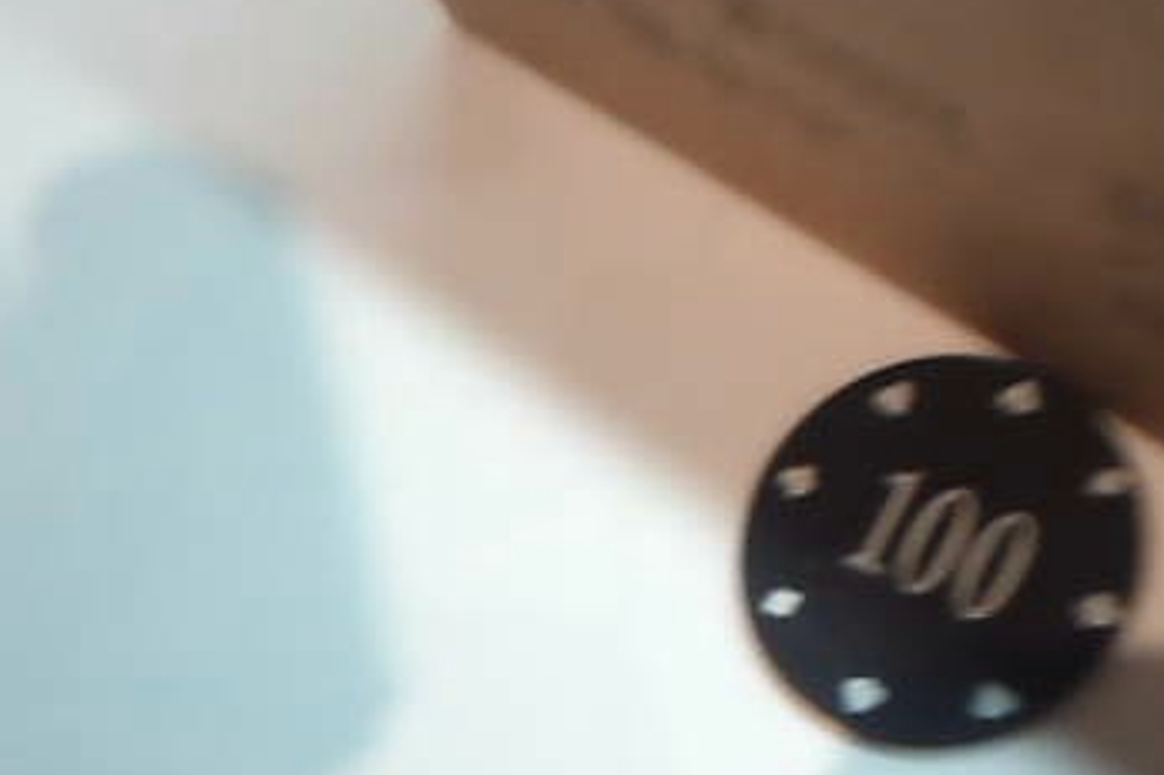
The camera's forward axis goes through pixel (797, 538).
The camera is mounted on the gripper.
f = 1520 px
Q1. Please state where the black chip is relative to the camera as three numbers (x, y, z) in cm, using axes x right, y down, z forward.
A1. (1.4, 0.0, 14.3)

